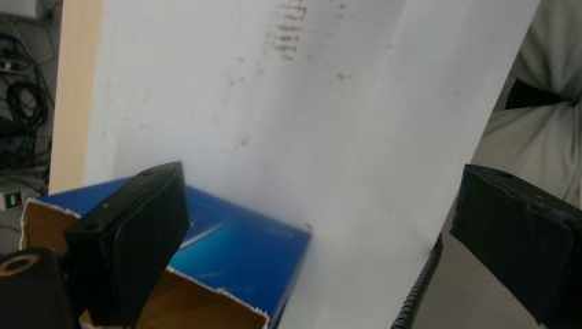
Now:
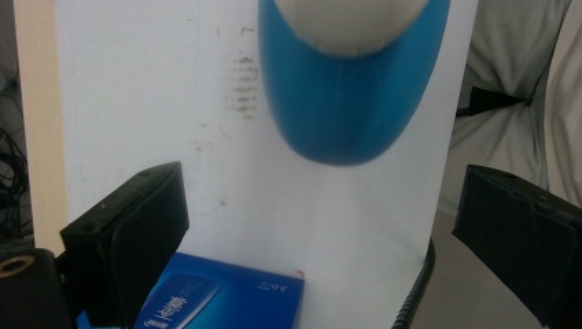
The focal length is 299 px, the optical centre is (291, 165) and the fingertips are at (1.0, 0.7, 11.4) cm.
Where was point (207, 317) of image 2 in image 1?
[213, 242]
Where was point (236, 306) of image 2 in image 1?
[242, 240]
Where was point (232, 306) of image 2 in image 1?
[238, 239]
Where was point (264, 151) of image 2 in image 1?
[296, 95]
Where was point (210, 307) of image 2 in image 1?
[216, 236]
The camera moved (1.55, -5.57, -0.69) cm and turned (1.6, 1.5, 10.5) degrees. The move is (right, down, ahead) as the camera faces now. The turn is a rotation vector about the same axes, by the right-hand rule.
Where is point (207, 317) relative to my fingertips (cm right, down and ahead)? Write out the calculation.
In image 1: (213, 242)
Lens distortion: small
With the camera's turn undone = (213, 242) rotated by (-1.6, -1.5, -10.5) degrees = (220, 265)
Parallax in y = 265 - 317 = -52 px
Pixels from centre = 265 - 165 = 100 px
Depth = (focal length * move down - pixels from centre * move ahead) / parallax = (299 * (-5.57) - 100 * (-0.69)) / (-52) = (-1665.43 - (-69)) / (-52) = -1596.43 / (-52) = 30.7 cm
Right of the camera ~ -8.7 cm
Down from the camera ~ 15.8 cm
From the fingertips = (right, down, depth) - fingertips = (-8.7, 15.8, 30.7) - (1.0, 0.7, 11.4) = (-9.7, 15.1, 19.3) cm
Between the fingers? no
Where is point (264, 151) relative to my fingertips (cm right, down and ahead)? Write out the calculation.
In image 1: (296, 95)
Lens distortion: small
With the camera's turn undone = (296, 95) rotated by (-1.6, -1.5, -10.5) degrees = (276, 105)
Parallax in y = 105 - 151 = -46 px
Pixels from centre = 105 - 165 = -60 px
Depth = (focal length * move down - pixels from centre * move ahead) / parallax = (299 * (-5.57) - (-60) * (-0.69)) / (-46) = (-1665.43 - 41.4) / (-46) = -1706.83 / (-46) = 37.1 cm
Right of the camera = (x - centre x) * depth / focal length = (264 - 291) * 37.1 / 299 = -3.4 cm
Down from the camera = (y - centre y) * depth / focal length = (151 - 165) * 37.1 / 299 = -1.7 cm
From the fingertips = (right, down, depth) - fingertips = (-3.4, -1.7, 37.1) - (1.0, 0.7, 11.4) = (-4.4, -2.4, 25.7) cm
Between the fingers? no
